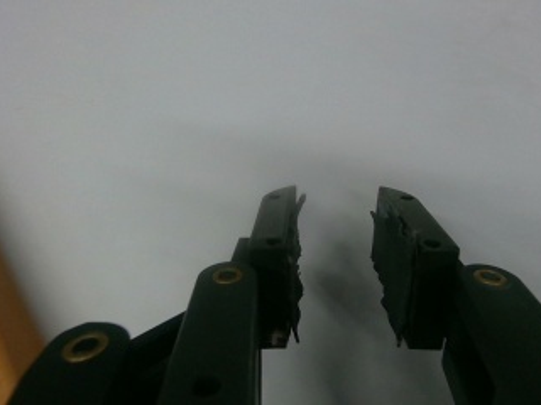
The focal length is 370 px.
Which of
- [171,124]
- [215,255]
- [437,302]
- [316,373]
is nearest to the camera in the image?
[437,302]

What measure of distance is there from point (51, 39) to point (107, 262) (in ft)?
0.413

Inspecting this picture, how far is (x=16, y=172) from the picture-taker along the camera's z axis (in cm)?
15.1

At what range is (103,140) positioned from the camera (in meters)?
0.153

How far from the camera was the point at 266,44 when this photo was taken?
0.553 ft

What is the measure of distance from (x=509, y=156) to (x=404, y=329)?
0.304 feet

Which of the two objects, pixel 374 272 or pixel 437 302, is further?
pixel 374 272

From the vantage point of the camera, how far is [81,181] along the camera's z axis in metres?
0.145

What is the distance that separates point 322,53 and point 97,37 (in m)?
0.109

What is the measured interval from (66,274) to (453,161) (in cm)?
14.1

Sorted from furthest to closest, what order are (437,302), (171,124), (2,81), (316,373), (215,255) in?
(2,81), (171,124), (215,255), (316,373), (437,302)

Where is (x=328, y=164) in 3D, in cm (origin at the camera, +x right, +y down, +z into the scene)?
(2.2, -1.4, 13.5)

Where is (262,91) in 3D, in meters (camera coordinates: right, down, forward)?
(-0.003, -0.047, 0.155)

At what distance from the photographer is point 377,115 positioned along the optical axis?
0.470 feet

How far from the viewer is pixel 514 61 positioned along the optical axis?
0.149m

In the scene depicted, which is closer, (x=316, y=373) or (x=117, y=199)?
(x=316, y=373)

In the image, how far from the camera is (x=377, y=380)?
101 mm

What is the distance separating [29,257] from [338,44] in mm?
148

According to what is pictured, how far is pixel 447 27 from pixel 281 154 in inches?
4.00

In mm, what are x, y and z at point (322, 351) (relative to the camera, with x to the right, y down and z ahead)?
(15, 44, 107)

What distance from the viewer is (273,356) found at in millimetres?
108

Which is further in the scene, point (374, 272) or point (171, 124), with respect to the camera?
point (171, 124)

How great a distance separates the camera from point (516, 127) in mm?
134
